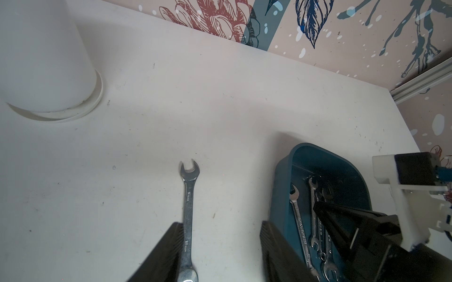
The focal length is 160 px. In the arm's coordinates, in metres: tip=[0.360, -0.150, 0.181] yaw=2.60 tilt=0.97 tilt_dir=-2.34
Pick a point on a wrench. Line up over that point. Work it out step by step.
Wrench: pixel (187, 272)
Going straight down, the gripper lands at: (190, 224)
Offset right in the image ≈ 0.002 m
Offset up in the image ≈ -0.055 m
Image right, in the arm's axes = (cos(yaw), sin(yaw)) = (cos(2.60), sin(2.60)) = (-0.857, 0.516)
Image up, in the arm's axes = (-sin(yaw), cos(yaw)) = (-0.516, -0.857)
Move = offset right × image right + offset up × image up = 0.002 × (-0.857, 0.516) + (-0.055) × (-0.516, -0.857) = (0.027, 0.048) m
Target = tip + move = (0.360, -0.150) + (0.027, 0.048) = (0.387, -0.102) m
Length of the move = √(0.027² + 0.048²) = 0.055 m
Already lined up (within 0.02 m)? 0.055 ≥ 0.02, so no
